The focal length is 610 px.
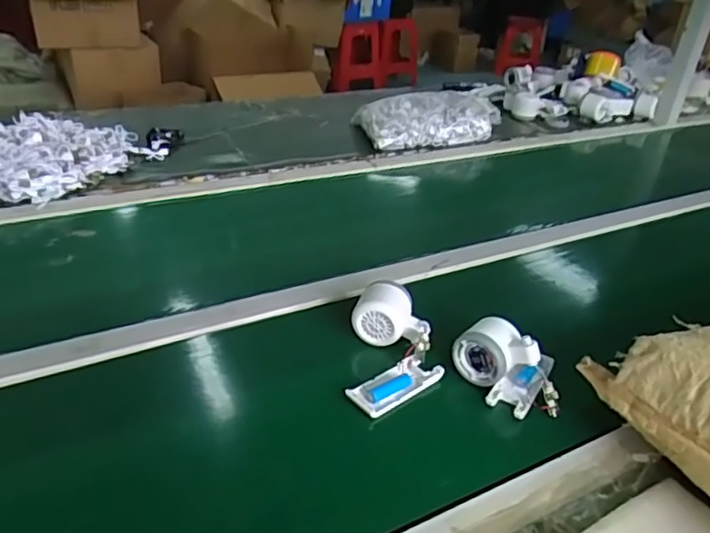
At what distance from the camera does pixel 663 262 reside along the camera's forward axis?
1.627 meters

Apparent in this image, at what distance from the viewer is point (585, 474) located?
1.737 feet

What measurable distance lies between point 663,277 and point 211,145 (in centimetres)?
125.9

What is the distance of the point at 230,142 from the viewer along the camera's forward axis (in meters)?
1.153

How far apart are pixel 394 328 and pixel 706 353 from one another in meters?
0.291

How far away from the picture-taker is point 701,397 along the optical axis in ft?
1.581

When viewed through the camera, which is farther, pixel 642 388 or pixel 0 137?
pixel 0 137

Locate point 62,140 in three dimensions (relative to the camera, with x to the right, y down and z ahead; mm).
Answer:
(-469, -202, 970)

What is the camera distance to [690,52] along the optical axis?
1338mm

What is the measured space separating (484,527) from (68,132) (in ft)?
2.949

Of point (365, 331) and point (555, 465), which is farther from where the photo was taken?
point (365, 331)

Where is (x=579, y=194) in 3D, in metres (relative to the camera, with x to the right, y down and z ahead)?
(0.608, -0.194, 1.641)

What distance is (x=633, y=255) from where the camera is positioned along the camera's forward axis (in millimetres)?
1725

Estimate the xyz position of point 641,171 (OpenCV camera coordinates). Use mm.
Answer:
(725, -241, 1532)

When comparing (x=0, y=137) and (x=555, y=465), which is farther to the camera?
(x=0, y=137)

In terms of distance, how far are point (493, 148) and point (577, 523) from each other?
0.942m

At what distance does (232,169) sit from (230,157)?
0.049 m

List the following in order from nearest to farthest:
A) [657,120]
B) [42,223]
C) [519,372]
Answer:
[519,372] < [42,223] < [657,120]

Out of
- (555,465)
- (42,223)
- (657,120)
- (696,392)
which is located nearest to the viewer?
(696,392)

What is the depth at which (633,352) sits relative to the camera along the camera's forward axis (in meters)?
0.534

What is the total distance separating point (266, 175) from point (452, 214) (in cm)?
44.4

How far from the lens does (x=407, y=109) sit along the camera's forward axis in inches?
48.08

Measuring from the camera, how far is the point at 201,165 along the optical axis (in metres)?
1.053
